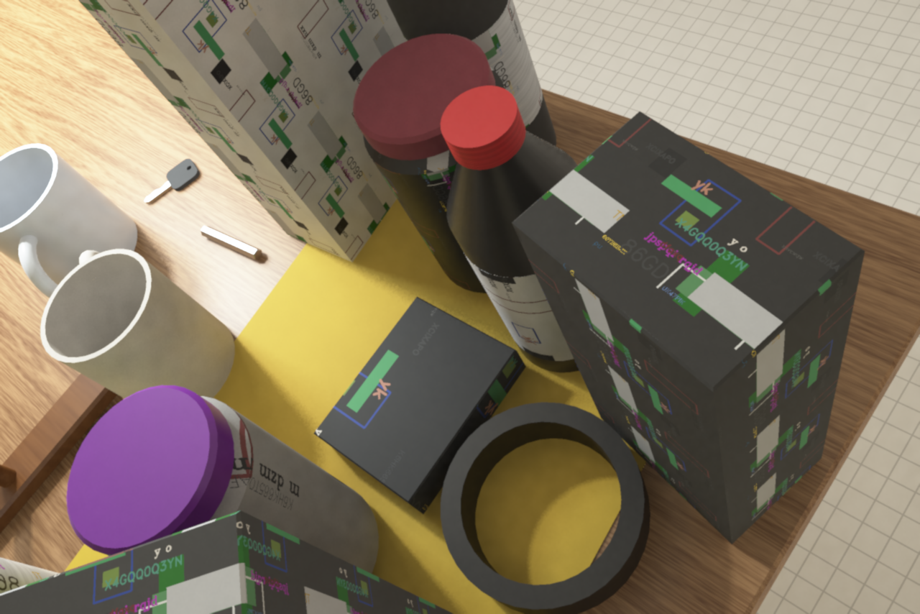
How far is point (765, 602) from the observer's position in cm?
114.3

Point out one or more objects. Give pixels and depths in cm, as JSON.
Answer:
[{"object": "jar", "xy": [205, 477], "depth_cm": 27.8}]

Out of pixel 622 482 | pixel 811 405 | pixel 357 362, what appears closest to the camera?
pixel 811 405

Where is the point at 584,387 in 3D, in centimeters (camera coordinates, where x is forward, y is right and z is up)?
(40.8, 6.5, -4.2)

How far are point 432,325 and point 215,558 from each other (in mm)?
260

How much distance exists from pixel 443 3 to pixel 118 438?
242mm

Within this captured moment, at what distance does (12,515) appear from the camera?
48.4 centimetres

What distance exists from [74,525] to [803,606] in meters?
1.110

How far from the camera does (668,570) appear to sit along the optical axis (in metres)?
0.354

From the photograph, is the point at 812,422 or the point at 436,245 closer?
the point at 812,422

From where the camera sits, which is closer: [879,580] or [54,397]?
[54,397]

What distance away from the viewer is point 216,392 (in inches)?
19.03

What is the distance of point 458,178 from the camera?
316 mm

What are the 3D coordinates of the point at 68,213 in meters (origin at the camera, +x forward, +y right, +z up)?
(0.520, -0.260, 0.062)

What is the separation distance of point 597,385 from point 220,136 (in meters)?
0.244

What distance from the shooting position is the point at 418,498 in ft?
1.282

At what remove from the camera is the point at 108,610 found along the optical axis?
180 millimetres

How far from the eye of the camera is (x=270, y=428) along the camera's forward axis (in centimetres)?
45.8
